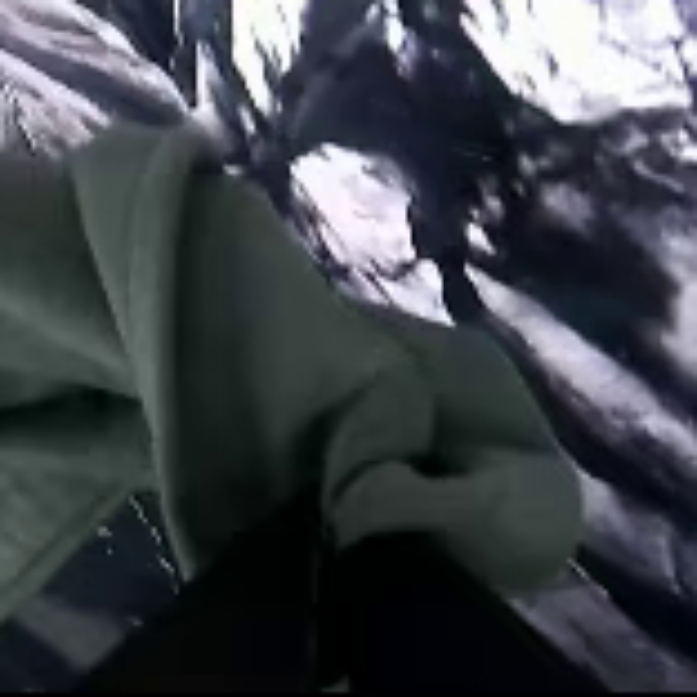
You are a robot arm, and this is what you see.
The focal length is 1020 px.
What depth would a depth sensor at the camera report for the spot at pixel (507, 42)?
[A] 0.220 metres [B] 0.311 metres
A
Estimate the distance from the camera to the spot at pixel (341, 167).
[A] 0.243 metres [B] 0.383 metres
A
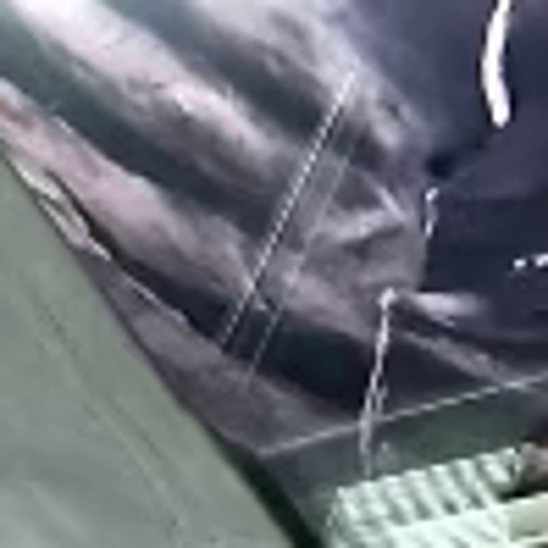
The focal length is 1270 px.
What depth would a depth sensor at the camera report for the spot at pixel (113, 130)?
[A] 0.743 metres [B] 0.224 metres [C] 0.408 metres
B
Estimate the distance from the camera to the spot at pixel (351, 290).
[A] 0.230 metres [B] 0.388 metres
A
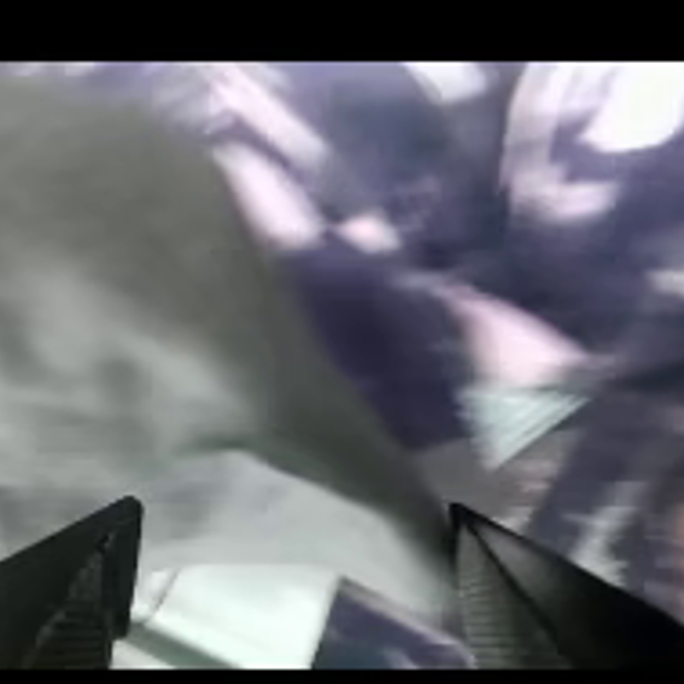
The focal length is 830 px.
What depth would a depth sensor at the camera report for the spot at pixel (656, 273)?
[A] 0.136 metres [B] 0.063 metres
A
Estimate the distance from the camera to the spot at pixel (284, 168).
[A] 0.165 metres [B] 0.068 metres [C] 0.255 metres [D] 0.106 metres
A
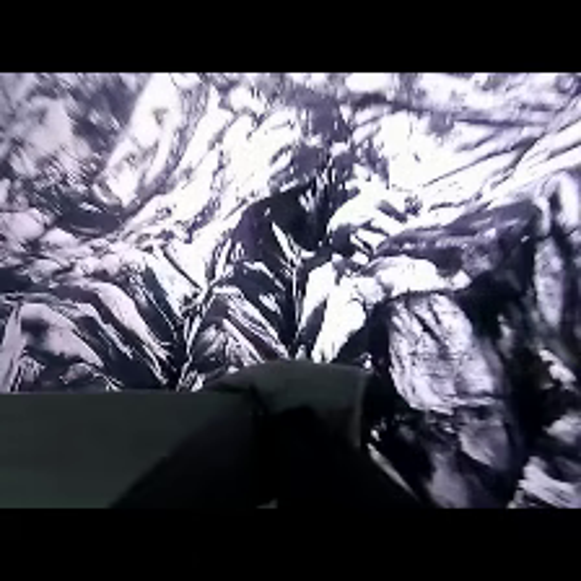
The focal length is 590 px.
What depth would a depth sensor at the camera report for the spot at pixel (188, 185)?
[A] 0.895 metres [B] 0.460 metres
B
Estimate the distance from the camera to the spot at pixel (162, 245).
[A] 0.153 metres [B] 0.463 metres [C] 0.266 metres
B
